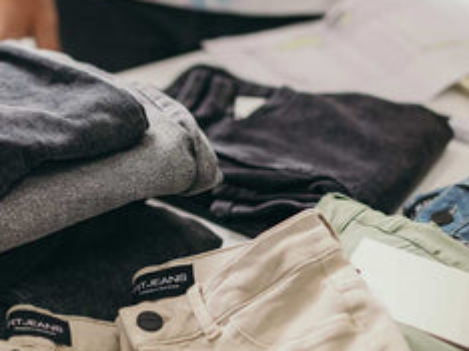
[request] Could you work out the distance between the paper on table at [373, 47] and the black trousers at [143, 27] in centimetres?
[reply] Around 28 centimetres.
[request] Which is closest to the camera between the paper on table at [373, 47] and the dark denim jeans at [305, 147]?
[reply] The dark denim jeans.
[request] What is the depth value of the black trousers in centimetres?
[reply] Around 210 centimetres.
